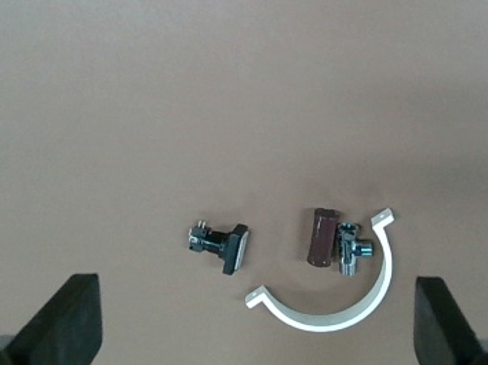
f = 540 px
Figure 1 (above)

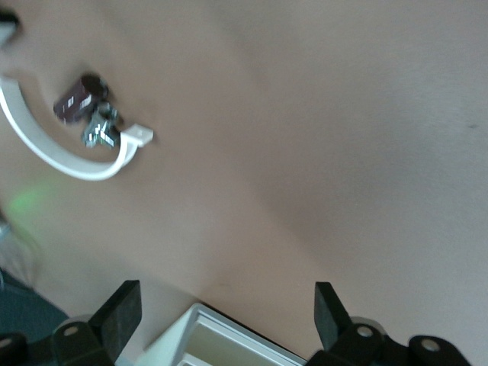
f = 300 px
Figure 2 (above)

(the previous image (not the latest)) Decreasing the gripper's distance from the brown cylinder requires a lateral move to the right.
